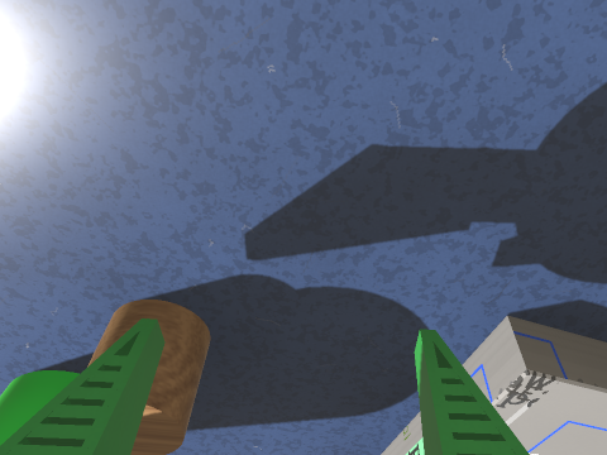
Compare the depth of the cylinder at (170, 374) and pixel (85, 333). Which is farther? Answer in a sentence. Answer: It's pixel (85, 333).
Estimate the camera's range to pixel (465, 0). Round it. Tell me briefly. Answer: Approximately 9 cm.
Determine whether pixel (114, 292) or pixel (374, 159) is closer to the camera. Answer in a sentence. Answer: Pixel (374, 159) is in front.
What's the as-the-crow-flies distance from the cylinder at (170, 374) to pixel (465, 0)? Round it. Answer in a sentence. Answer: It comes to 12 cm.
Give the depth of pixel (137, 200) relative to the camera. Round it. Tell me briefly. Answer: 12 cm.
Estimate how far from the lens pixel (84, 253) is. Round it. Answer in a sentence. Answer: It's about 13 cm away.
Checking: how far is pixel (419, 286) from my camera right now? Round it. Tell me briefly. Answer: About 14 cm.
